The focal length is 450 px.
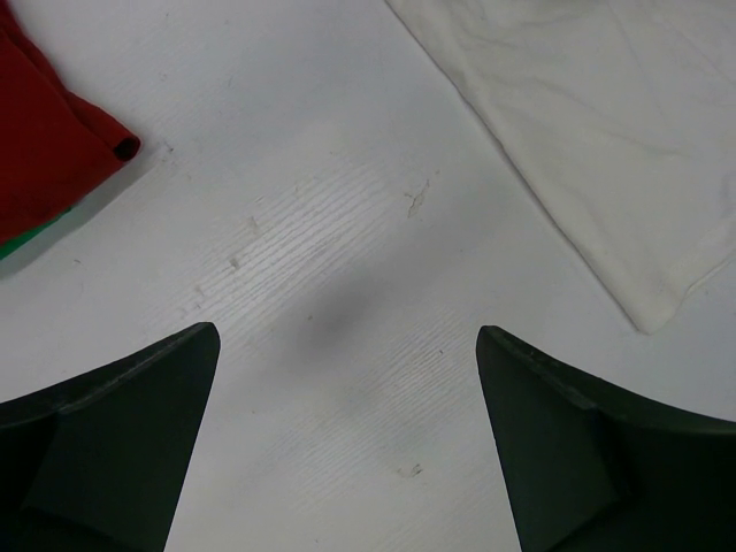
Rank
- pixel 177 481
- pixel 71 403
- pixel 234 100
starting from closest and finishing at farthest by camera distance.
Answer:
pixel 71 403
pixel 177 481
pixel 234 100

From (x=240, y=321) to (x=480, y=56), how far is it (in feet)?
0.796

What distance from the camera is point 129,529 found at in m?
0.095

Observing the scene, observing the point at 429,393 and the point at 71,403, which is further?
the point at 429,393

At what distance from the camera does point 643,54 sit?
1.021 feet

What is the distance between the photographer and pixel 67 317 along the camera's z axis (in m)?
0.296

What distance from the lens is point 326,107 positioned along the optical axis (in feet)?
0.990

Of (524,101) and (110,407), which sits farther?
(524,101)

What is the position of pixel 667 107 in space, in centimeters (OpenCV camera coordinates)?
(21.5, -12.4, 31.4)

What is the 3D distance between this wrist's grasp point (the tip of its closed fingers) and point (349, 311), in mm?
158

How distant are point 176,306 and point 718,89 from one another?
0.408 metres

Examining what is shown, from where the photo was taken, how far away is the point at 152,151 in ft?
0.971

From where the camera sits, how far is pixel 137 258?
0.298 meters

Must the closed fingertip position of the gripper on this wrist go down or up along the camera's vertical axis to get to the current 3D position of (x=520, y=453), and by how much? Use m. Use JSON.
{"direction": "down", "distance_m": 0.026}

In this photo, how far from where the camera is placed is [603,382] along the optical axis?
96 mm

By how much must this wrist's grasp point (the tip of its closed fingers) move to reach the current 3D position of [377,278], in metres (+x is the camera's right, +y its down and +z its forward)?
(0.015, -0.020, 0.158)

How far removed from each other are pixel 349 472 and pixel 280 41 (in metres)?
0.297

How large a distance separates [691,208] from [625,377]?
0.131 metres

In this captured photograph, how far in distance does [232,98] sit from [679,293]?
0.342 m

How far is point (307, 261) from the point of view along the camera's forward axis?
305 mm

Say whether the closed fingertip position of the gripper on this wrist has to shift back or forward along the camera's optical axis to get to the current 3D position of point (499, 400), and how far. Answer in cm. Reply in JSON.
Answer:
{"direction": "back", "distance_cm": 2.2}

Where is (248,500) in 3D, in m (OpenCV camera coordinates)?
(-0.079, 0.151, 0.308)

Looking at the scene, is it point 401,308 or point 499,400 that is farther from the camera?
point 401,308

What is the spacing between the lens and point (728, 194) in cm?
32.1

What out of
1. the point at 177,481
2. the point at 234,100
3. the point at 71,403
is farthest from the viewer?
the point at 234,100

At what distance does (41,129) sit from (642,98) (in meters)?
0.383

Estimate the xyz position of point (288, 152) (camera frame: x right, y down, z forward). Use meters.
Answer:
(-0.051, -0.088, 0.301)
